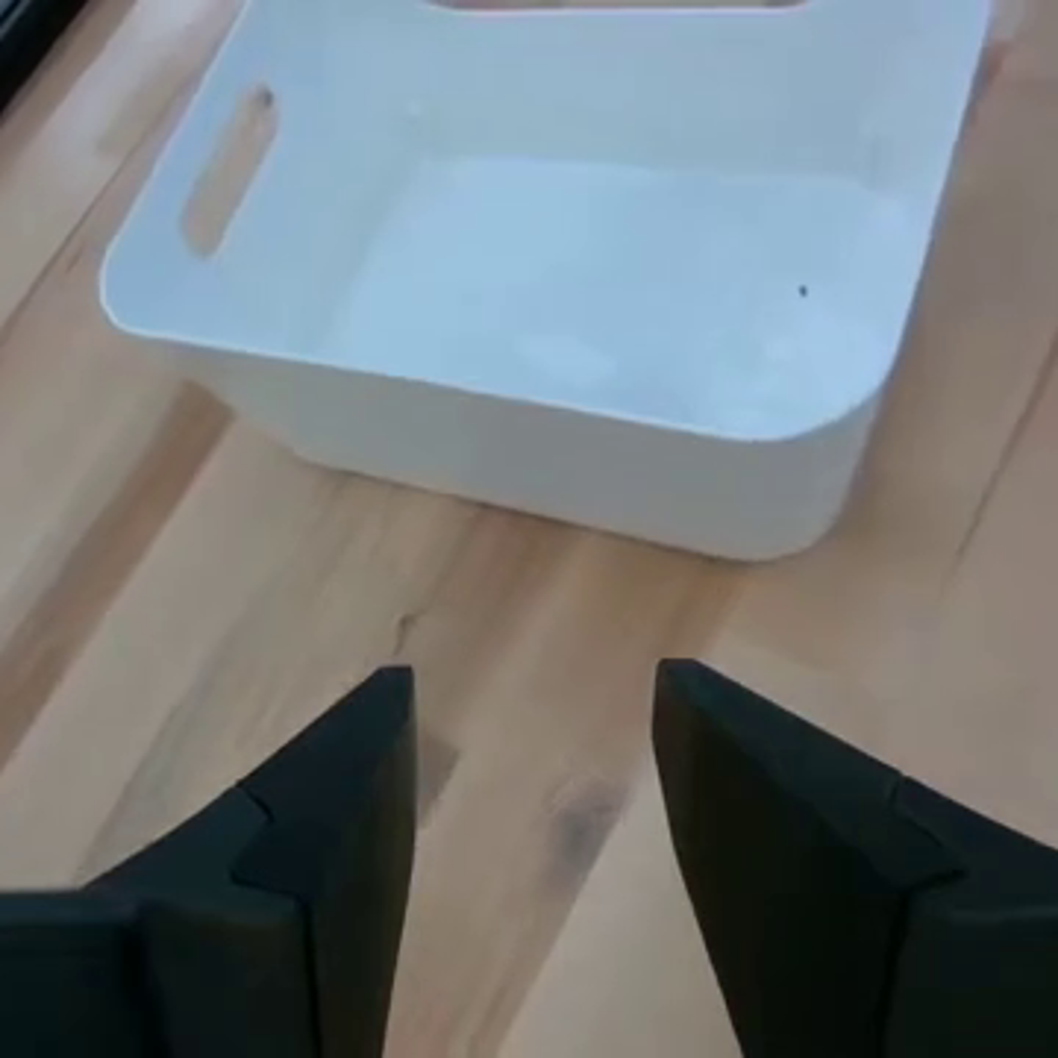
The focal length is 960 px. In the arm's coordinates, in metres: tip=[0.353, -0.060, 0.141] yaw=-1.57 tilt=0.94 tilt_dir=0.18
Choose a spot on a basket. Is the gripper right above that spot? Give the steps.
Basket: at (559, 454)
Where the gripper would land: (631, 937)
Offset right in the image ≈ -0.001 m
Offset up in the image ≈ 0.097 m
Image right, in the arm's axes = (cos(yaw), sin(yaw)) = (cos(-1.57), sin(-1.57)) = (0.001, -1.000)
Image up, in the arm's axes = (-sin(yaw), cos(yaw)) = (1.000, 0.001)
Move = offset right × image right + offset up × image up = -0.001 × (0.001, -1.000) + 0.097 × (1.000, 0.001) = (0.097, 0.001) m
New position = tip + move = (0.353, -0.060) + (0.097, 0.001) = (0.450, -0.059) m
Distance to move = √(0.097² + 0.001²) = 0.097 m
Lined up (within 0.02 m)? 0.097 ≥ 0.02, so no
